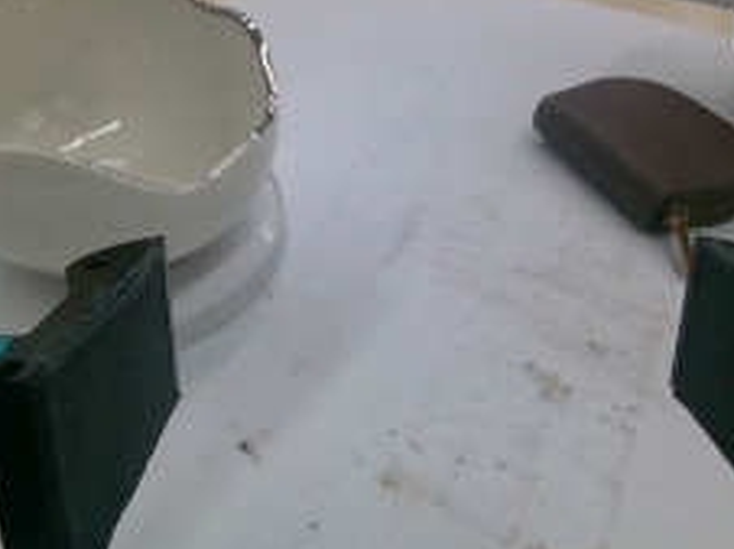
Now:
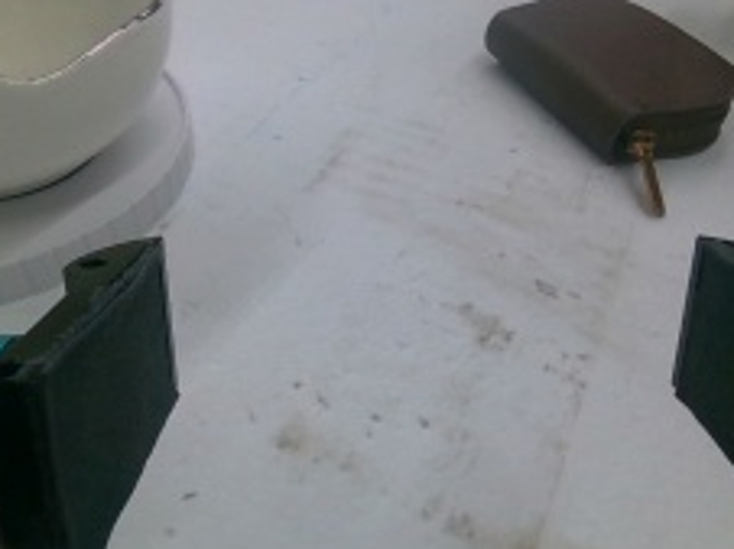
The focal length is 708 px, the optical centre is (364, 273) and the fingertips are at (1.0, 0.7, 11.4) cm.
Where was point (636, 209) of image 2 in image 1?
[673, 275]
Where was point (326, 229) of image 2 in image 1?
[405, 296]
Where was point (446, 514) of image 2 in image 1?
[524, 542]
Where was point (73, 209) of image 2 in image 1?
[195, 284]
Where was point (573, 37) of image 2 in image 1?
[613, 120]
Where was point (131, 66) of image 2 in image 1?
[251, 171]
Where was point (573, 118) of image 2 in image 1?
[613, 191]
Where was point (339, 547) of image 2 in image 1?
out of view
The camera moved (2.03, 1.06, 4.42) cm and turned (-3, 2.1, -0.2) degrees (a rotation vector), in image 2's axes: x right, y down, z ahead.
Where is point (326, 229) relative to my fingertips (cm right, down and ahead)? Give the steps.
In image 1: (405, 296)
Lens distortion: small
Without the rotation = (405, 296) rotated by (3, -2.1, 0.2) degrees = (379, 259)
Shift in x = 379 − 326 = 53 px
Pixels from centre = 379 − 364 = 15 px
Depth = (focal length × move right − pixels from centre × move ahead) / shift = (708 × 2.03 − 15 × 4.42) / 53 = (1437.24 − 66.3) / 53 = 1370.94 / 53 = 25.9 cm
Right of the camera = (x − centre x) × depth / focal length = (326 − 364) × 25.9 / 708 = -1.4 cm
Down from the camera = (y − centre y) × depth / focal length = (229 − 273) × 25.9 / 708 = -1.6 cm
Offset = (right, down, depth) − fingertips = (-1.4, -1.6, 25.9) − (1.0, 0.7, 11.4) = (-2.4, -2.3, 14.5) cm
Between the fingers? no
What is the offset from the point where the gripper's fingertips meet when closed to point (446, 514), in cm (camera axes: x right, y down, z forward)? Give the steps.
In image 1: (524, 542)
Lens distortion: small
Without the rotation = (524, 542) rotated by (3, -2.1, 0.2) degrees = (493, 499)
Shift in x = 493 − 446 = 47 px
Pixels from centre = 493 − 364 = 129 px
Depth = (focal length × move right − pixels from centre × move ahead) / shift = (708 × 2.03 − 129 × 4.42) / 47 = (1437.24 − 570.18) / 47 = 867.06 / 47 = 18.4 cm
Right of the camera = (x − centre x) × depth / focal length = (446 − 364) × 18.4 / 708 = 2.1 cm
Down from the camera = (y − centre y) × depth / focal length = (514 − 273) × 18.4 / 708 = 6.3 cm
Offset = (right, down, depth) − fingertips = (2.1, 6.3, 18.4) − (1.0, 0.7, 11.4) = (1.1, 5.6, 7.0) cm
Between the fingers? no
